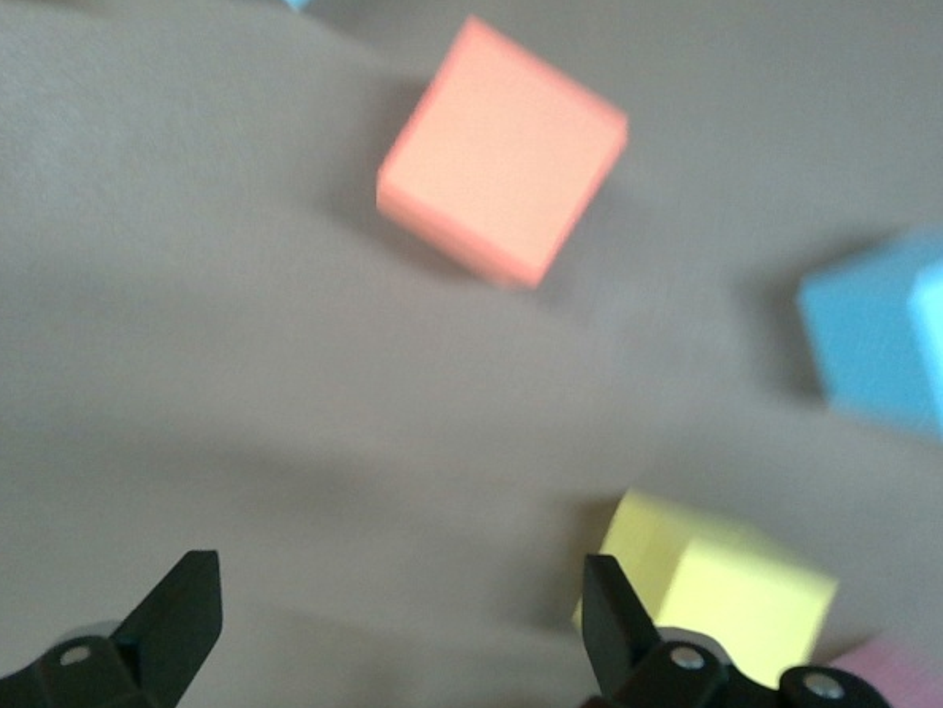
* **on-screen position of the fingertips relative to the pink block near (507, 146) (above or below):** below
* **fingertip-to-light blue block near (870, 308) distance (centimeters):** 21
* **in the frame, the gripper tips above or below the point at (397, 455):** below
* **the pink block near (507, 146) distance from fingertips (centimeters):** 14
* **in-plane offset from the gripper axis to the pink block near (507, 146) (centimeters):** right 3; up 13
